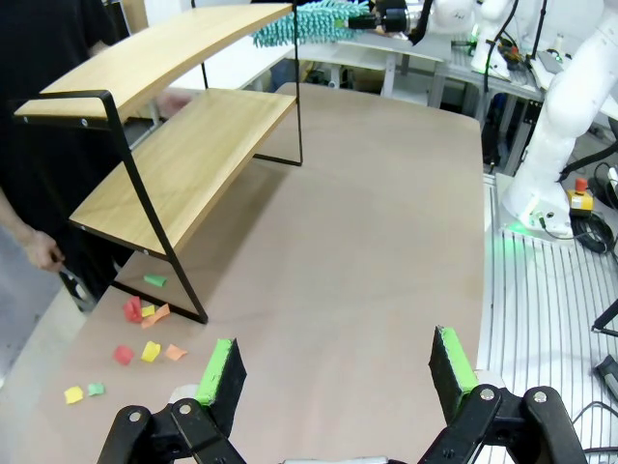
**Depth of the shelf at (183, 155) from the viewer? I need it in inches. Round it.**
20 inches.

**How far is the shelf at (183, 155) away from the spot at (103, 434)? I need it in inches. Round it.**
17 inches.

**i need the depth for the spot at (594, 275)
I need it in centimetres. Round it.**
70 centimetres.

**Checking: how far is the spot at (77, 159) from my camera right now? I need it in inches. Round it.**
25 inches.

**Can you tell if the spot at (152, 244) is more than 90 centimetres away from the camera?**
No.

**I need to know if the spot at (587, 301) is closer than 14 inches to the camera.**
No.

